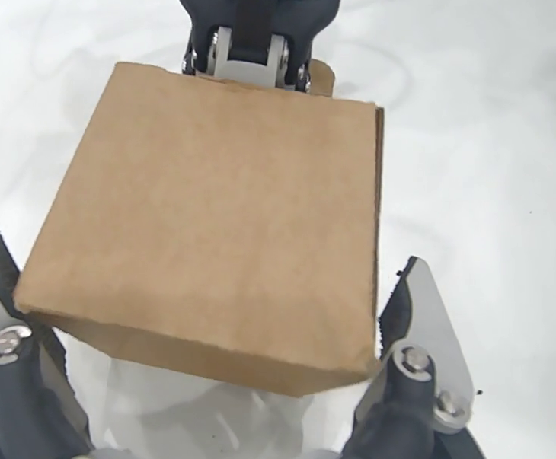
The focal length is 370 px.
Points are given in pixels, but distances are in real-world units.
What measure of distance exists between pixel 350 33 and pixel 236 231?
226 millimetres

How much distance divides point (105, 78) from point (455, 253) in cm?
21.7

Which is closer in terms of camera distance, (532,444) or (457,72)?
(532,444)

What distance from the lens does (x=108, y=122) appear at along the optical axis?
9.5 centimetres

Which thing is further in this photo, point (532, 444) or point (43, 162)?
point (43, 162)

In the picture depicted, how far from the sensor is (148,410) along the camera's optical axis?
0.13 metres

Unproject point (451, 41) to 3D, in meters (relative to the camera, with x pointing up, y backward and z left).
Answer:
(0.129, -0.269, -0.119)

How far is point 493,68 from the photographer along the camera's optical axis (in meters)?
0.26

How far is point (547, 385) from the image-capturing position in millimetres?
168

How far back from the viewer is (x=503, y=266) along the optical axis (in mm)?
192

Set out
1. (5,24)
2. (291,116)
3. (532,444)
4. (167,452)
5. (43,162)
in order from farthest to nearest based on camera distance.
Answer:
(5,24), (43,162), (532,444), (167,452), (291,116)

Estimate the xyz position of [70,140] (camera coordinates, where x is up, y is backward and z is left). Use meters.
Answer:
(0.049, -0.185, 0.113)

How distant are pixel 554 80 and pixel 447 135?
0.355 ft

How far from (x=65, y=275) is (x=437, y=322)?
3.75 inches

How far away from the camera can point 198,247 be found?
0.08m

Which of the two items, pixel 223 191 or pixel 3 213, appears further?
pixel 3 213

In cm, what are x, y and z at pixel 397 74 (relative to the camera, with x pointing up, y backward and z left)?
(9.8, -24.5, -7.5)

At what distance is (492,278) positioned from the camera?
18.8 centimetres

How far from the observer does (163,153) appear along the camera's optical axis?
0.304ft

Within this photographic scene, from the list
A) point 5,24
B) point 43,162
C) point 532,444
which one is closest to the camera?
point 532,444

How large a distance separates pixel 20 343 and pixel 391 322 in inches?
3.84

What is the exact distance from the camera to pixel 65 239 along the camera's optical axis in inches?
3.08

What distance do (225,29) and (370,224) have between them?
73 millimetres
